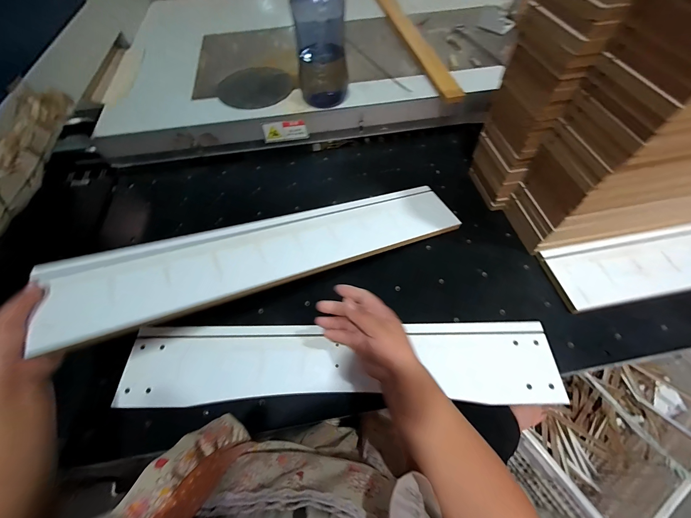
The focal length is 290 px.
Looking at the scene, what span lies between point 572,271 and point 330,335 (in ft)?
1.49

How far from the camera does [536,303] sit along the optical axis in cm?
51.1

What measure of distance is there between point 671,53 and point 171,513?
1.999 ft

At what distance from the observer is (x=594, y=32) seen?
0.33m

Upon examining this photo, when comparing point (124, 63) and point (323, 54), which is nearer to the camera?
point (323, 54)

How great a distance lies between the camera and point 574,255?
1.773 feet

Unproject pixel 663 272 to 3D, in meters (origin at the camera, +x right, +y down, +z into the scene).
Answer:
(0.551, 0.023, 0.505)

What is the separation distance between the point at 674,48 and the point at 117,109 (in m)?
0.98

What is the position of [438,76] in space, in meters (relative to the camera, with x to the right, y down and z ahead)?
(0.208, -0.409, 0.653)

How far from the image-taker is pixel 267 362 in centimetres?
46.5

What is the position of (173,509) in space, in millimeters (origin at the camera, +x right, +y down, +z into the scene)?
(-132, 192, 223)

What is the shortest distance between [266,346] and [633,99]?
1.918 ft

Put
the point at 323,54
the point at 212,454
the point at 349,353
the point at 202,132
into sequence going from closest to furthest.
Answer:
the point at 212,454
the point at 349,353
the point at 323,54
the point at 202,132

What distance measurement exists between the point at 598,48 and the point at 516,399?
0.46m

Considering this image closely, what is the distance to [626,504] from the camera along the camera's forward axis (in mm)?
878

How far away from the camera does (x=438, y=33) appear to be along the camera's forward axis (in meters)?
0.79

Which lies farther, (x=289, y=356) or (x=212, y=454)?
(x=289, y=356)

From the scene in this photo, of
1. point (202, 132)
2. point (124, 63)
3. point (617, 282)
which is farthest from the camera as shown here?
point (124, 63)

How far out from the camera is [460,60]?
0.74 meters

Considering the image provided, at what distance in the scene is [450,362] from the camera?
464mm

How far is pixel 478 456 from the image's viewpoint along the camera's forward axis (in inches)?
12.25

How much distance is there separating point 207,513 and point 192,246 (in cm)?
32.9

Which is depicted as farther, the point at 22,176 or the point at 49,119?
the point at 49,119
